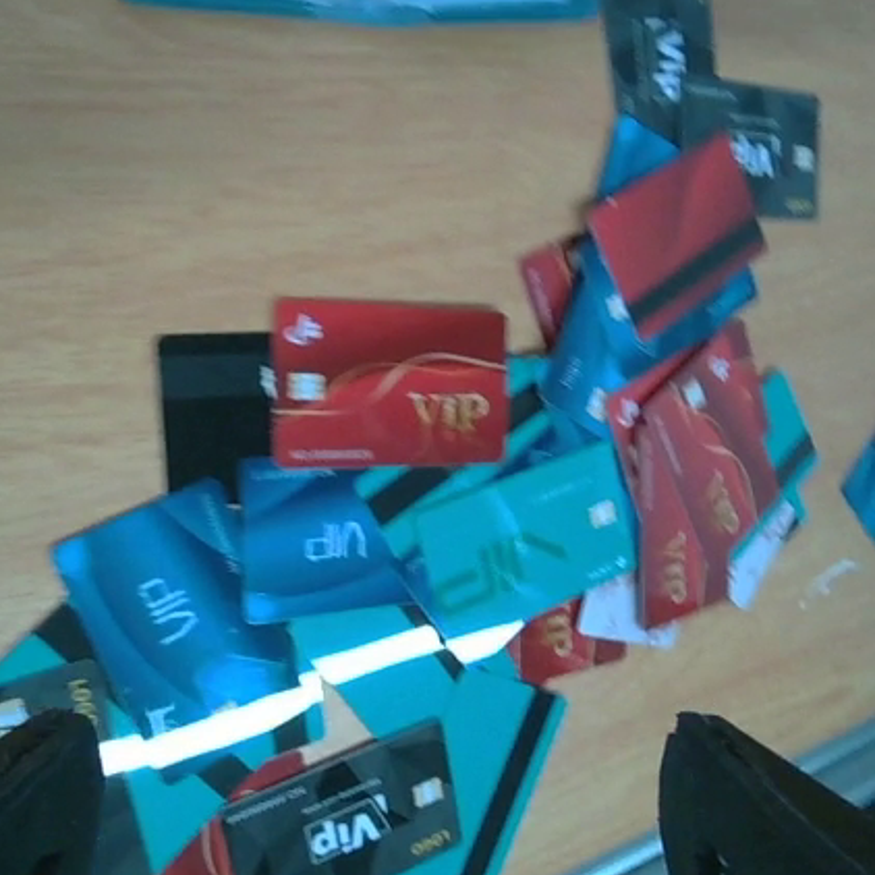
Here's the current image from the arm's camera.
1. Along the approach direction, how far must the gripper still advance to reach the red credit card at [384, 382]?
187 mm
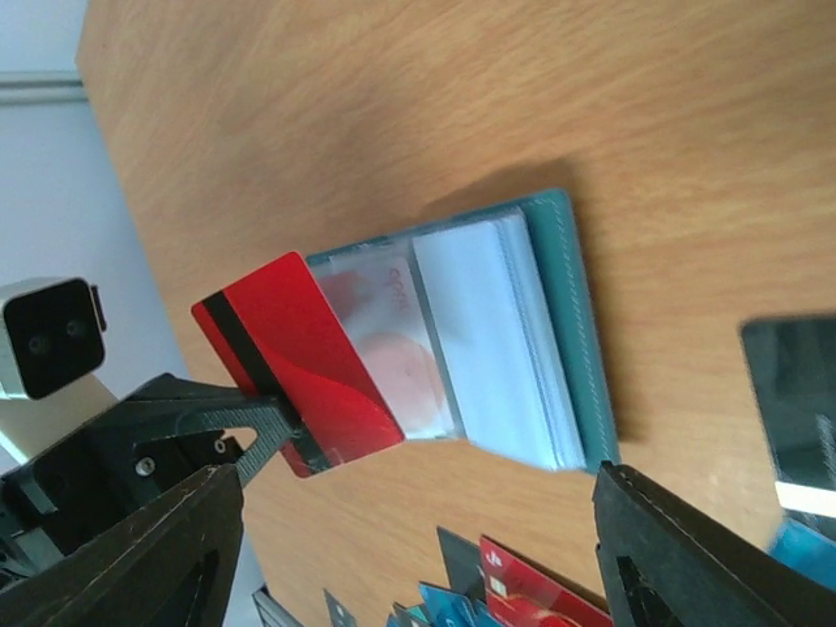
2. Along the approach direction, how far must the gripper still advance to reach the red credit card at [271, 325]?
100 mm
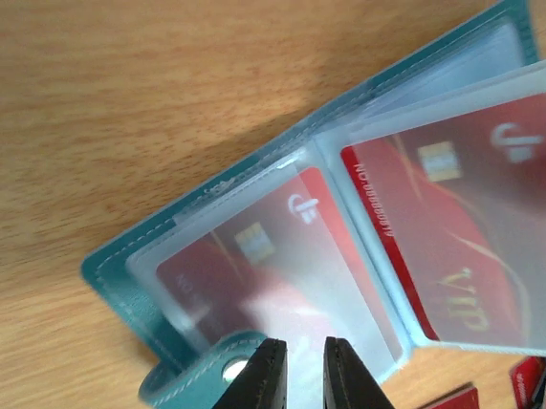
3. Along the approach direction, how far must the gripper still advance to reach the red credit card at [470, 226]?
21 mm
